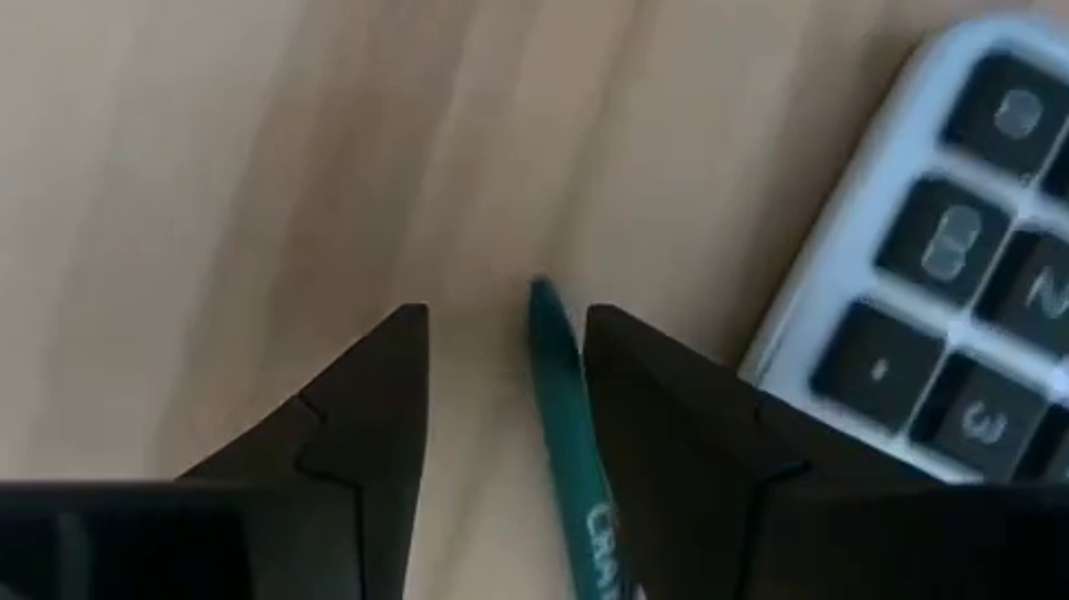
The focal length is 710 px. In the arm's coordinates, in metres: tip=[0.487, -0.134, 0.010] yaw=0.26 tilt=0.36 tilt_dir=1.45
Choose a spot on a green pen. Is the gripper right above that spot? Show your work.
Green pen: at (570, 460)
Going straight down, the gripper lands at: (512, 325)
Gap right in the image ≈ 0.009 m
Gap up in the image ≈ -0.022 m
Image right, in the arm's axes = (cos(yaw), sin(yaw)) = (cos(0.26), sin(0.26)) = (0.966, 0.257)
Image up, in the arm's axes = (-sin(yaw), cos(yaw)) = (-0.257, 0.966)
Move = gap right × image right + gap up × image up = 0.009 × (0.966, 0.257) + (-0.022) × (-0.257, 0.966) = (0.014, -0.019) m
Target = tip + move = (0.487, -0.134) + (0.014, -0.019) = (0.501, -0.153) m
Distance to move = √(0.014² + (-0.019)²) = 0.024 m
Lined up (within 0.02 m)? 0.024 ≥ 0.02, so no
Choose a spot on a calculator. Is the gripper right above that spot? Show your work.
Calculator: at (1006, 293)
Going straight down, the gripper lands at: (512, 325)
Gap right in the image ≈ 0.073 m
Gap up in the image ≈ 0.005 m
Image right, in the arm's axes = (cos(yaw), sin(yaw)) = (cos(0.26), sin(0.26)) = (0.966, 0.257)
Image up, in the arm's axes = (-sin(yaw), cos(yaw)) = (-0.257, 0.966)
Move = gap right × image right + gap up × image up = 0.073 × (0.966, 0.257) + 0.005 × (-0.257, 0.966) = (0.069, 0.024) m
Target = tip + move = (0.487, -0.134) + (0.069, 0.024) = (0.556, -0.110) m
Distance to move = √(0.069² + 0.024²) = 0.073 m
Lined up (within 0.02 m)? 0.073 ≥ 0.02, so no
